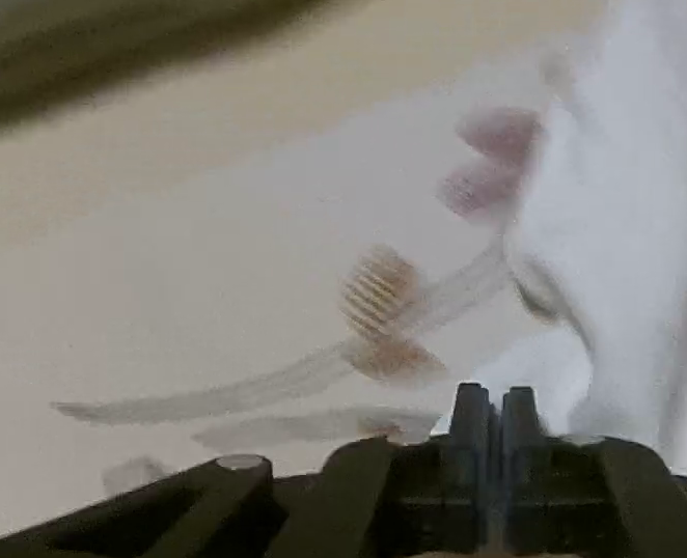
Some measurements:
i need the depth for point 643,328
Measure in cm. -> 17.6 cm
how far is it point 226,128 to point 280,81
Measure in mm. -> 30 mm
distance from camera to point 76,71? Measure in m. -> 0.318 m
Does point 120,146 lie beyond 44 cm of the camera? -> no
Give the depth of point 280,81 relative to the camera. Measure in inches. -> 11.4 in
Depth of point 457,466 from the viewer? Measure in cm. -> 10.4 cm
